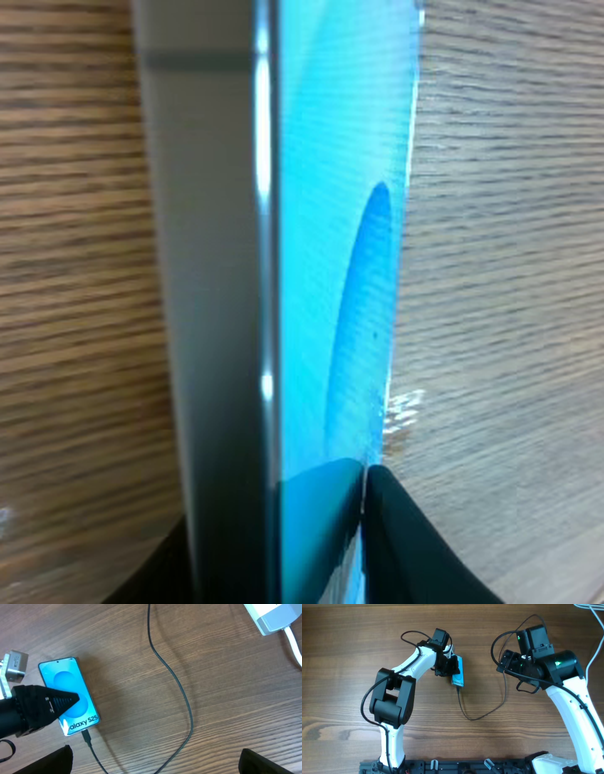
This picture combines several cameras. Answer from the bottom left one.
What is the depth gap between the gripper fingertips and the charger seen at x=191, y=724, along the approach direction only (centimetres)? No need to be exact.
20 cm in the pointing direction.

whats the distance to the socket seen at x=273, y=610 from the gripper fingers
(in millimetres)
I estimate 298 mm.

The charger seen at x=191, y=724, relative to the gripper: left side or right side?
Right, judging by the image.

